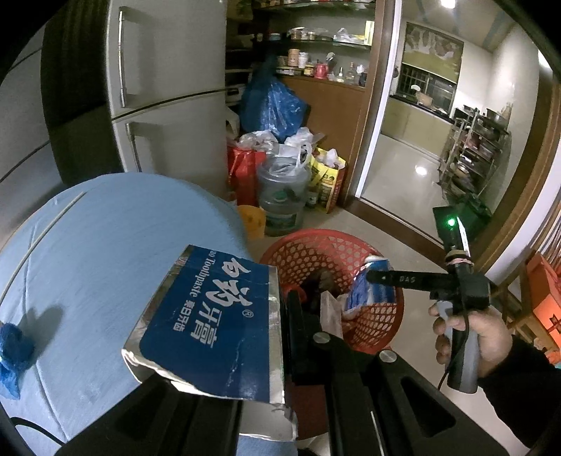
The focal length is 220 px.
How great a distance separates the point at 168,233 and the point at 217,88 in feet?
2.559

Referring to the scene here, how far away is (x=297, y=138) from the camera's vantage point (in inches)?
45.73

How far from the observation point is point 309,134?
3.762ft

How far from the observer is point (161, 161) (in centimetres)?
72.1

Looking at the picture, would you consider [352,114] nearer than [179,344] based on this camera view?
No

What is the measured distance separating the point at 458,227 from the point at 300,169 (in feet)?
2.853

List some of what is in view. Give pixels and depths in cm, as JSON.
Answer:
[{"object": "round blue table", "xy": [105, 239], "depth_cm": 27.1}, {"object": "flattened blue-and-silver toothpaste carton", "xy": [210, 316], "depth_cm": 8.4}]

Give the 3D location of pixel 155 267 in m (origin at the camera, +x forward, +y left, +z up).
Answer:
(0.246, 0.163, -0.035)

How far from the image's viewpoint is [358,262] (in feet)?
1.285

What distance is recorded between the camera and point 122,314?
0.631 ft

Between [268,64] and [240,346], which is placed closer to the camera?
[240,346]

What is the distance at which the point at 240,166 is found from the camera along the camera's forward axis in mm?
1032

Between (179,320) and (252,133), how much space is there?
1107mm

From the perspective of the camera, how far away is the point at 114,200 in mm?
344

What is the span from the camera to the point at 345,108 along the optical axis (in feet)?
3.226

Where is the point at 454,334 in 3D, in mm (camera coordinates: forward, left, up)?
(160, -190, -103)

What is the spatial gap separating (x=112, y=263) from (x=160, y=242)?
0.084m

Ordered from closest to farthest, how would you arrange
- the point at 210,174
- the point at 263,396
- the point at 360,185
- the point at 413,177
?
the point at 263,396 < the point at 210,174 < the point at 360,185 < the point at 413,177
